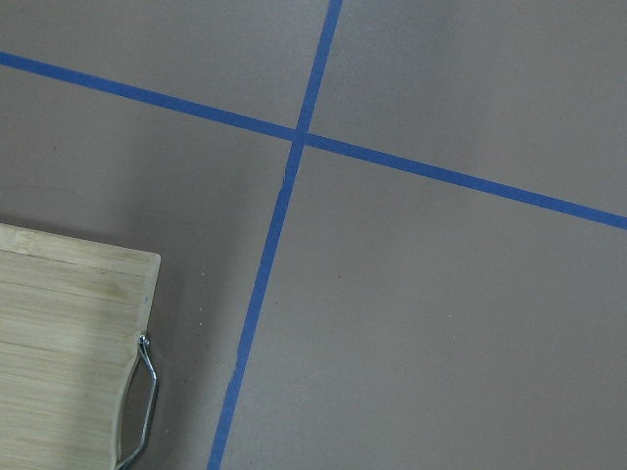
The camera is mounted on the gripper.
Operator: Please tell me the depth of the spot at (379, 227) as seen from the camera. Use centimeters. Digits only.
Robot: 37.6
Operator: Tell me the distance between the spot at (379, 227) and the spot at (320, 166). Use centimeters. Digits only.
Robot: 7.0
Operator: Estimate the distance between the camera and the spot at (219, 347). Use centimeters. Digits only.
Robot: 36.6
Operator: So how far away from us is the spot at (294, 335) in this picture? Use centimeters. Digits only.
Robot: 37.0
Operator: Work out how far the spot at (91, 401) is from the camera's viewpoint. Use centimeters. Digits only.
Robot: 34.2
